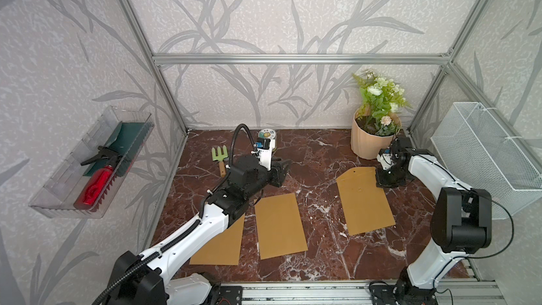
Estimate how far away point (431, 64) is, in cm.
100.0
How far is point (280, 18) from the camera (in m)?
0.86
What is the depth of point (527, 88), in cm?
68.5
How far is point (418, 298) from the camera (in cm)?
68.7
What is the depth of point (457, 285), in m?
0.79
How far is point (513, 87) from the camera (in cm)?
72.2
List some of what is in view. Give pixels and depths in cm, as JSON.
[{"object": "aluminium frame back bar", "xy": [444, 59], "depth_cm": 95.3}, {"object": "aluminium front rail", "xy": [458, 300], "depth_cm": 75.4}, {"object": "green artificial plant", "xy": [382, 99], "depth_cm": 92.8}, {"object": "green dustpan scoop", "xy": [129, 133], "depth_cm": 77.0}]
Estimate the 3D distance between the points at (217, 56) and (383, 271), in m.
1.00
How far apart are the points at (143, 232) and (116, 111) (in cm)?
47.5
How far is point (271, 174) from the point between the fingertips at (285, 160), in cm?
10.2
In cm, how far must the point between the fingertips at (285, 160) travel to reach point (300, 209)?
26.7
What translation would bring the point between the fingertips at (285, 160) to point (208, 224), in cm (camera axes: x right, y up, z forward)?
-16.4, -12.4, -25.9
